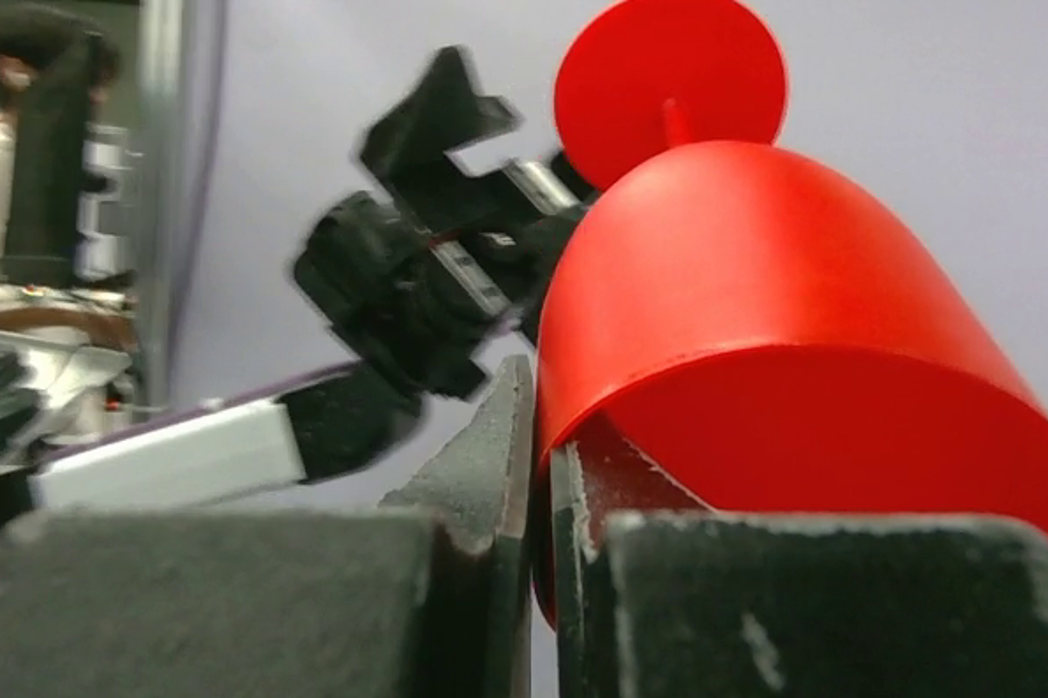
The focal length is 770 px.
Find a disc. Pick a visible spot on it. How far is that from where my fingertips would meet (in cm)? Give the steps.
Where the fingertips would meet: pixel (543, 370), depth ≈ 15.0 cm
Disc: pixel (678, 48), depth ≈ 23.0 cm
Ahead = object depth - fingertip depth = 23.0 - 15.0 = 8.0 cm
Right of the fingertips ≈ 4.0 cm
Down from the fingertips ≈ -8.8 cm
Total distance = √(ahead² + right² + down²) = √(8.0² + 4.0² + (-8.8)²) = 12.5 cm
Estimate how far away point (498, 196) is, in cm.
39.6
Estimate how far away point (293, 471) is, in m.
0.45
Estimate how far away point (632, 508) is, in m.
0.08
